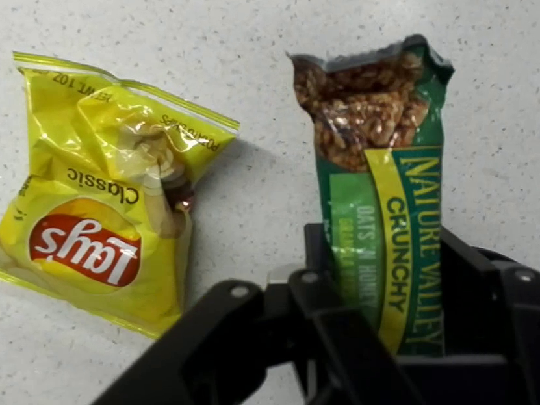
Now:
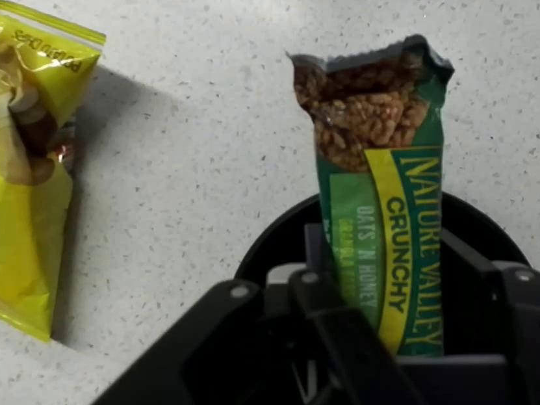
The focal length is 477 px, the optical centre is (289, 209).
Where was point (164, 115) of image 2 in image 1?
[263, 167]
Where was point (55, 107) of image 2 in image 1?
[194, 176]
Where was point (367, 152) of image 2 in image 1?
moved
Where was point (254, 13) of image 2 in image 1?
hidden
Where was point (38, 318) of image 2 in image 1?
hidden
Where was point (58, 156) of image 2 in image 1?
[184, 206]
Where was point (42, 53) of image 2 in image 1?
[185, 134]
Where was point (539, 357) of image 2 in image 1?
on the gripper
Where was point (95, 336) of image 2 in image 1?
hidden
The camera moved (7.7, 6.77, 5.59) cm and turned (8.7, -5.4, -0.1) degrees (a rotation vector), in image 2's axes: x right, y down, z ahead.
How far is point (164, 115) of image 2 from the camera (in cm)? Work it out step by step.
Match in image 1: (263, 167)
Lens distortion: small
Without the rotation = (263, 167) rotated by (-8.7, 5.4, 0.1) degrees = (308, 240)
Parallax in x = 308 − 164 = 144 px
Pixels from centre = 308 − 289 = 19 px
Depth = (focal length × move right − pixels from centre × move ahead) ÷ parallax = (477 × 7.7 − 19 × 5.59) ÷ 144 = (3672.9 − 106.21) ÷ 144 = 3566.69 ÷ 144 = 24.8 cm
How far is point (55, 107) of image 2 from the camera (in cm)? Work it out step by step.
Match in image 1: (194, 176)
Lens distortion: small
Without the rotation = (194, 176) rotated by (-8.7, 5.4, 0.1) degrees = (240, 248)
Parallax in x = 240 − 55 = 185 px
Pixels from centre = 240 − 289 = -49 px
Depth = (focal length × move right − pixels from centre × move ahead) ÷ parallax = (477 × 7.7 − (-49) × 5.59) ÷ 185 = (3672.9 − (-273.91)) ÷ 185 = 3946.81 ÷ 185 = 21.3 cm
